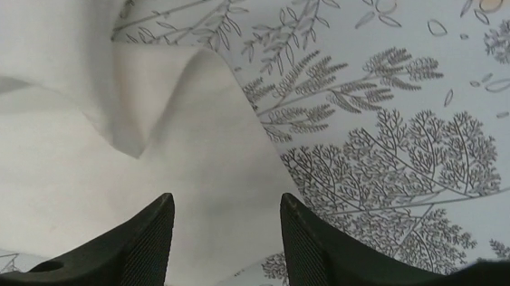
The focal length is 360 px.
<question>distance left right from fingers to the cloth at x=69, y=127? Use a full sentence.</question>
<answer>The off-center distance of the cloth at x=69, y=127 from the gripper centerline is 3.3 inches to the left.</answer>
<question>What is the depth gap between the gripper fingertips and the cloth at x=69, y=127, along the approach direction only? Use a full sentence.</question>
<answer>Ignoring sideways offset, the cloth at x=69, y=127 is ahead of the fingertips along the gripper's pointing direction by 2.0 inches.</answer>
